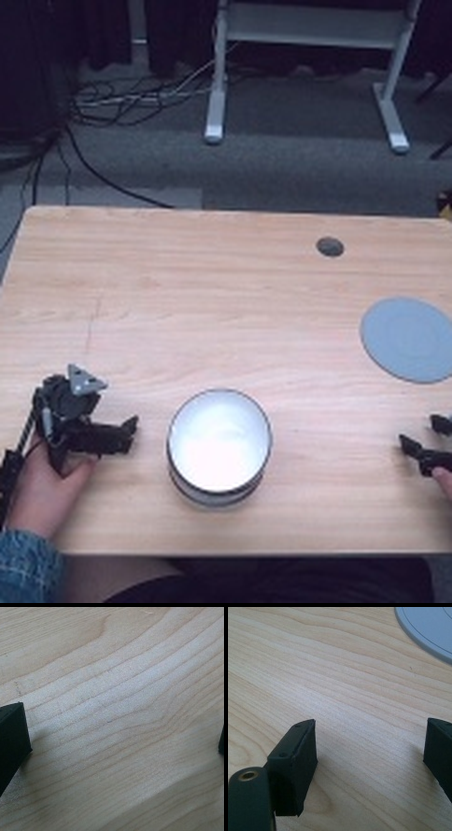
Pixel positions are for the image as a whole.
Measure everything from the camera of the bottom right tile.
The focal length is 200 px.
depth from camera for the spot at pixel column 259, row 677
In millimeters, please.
About 144 millimeters.

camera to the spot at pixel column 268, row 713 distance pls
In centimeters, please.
Roughly 12.8 centimeters.

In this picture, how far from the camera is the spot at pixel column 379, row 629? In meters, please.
It's about 0.164 meters away.

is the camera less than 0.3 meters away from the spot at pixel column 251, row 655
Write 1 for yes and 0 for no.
1

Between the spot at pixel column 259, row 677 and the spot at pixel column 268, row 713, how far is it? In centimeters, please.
I get 3.2 centimeters.

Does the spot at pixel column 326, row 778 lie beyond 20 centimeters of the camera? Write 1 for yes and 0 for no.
0

